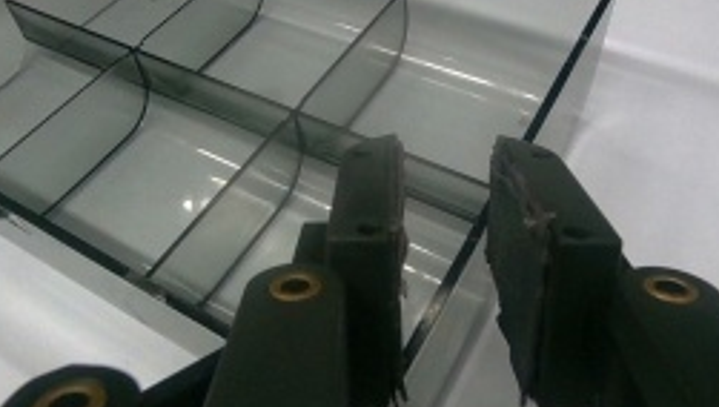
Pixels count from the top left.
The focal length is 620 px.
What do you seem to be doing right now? Reaching toward the organizer's edge
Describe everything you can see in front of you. A clear plastic container split into several compartments by thin dividers rests on a pale surface. Two dark gripper fingers with worn, ragged pads extend into the view, with brass-coloured rings on the gripper's joints. One edge of the container runs between the open fingers.
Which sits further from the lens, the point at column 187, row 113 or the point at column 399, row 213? the point at column 187, row 113
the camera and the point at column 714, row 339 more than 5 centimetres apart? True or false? true
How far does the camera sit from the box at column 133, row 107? around 19.0 centimetres
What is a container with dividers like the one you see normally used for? It is normally used for storing small items and keeping them sorted.
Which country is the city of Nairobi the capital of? Kenya
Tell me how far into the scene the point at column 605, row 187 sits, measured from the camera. around 16.8 centimetres
